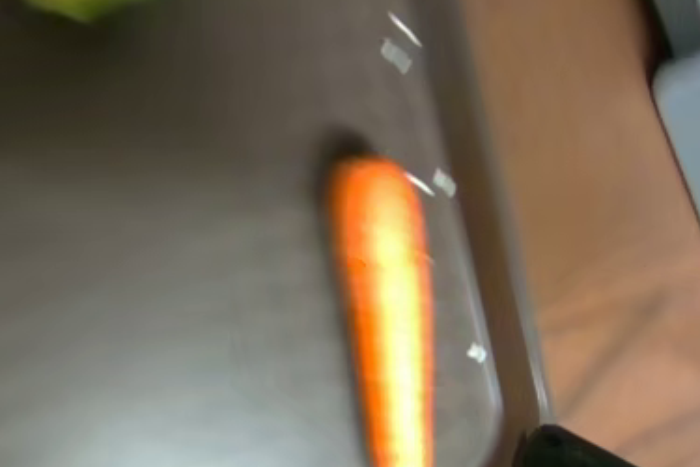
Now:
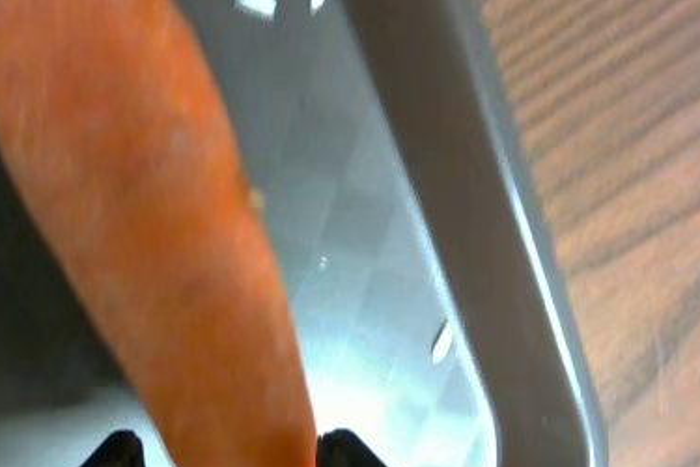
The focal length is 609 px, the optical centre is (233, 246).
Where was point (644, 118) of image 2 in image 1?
[568, 261]
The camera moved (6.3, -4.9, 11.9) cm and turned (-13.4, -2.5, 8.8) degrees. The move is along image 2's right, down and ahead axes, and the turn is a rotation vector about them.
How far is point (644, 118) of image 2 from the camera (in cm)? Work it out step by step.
In image 1: (568, 261)
Lens distortion: small
Without the rotation = (568, 261) rotated by (13.4, 2.5, -8.8) degrees = (602, 58)
Parallax in y = 58 - 118 = -60 px
Pixels from centre = 58 - 246 = -188 px
Depth = (focal length × move down - pixels from centre × move ahead) / parallax = (609 × (-4.9) - (-188) × 11.9) / (-60) = (-2984.1 - (-2237.2)) / (-60) = -746.9 / (-60) = 12.4 cm
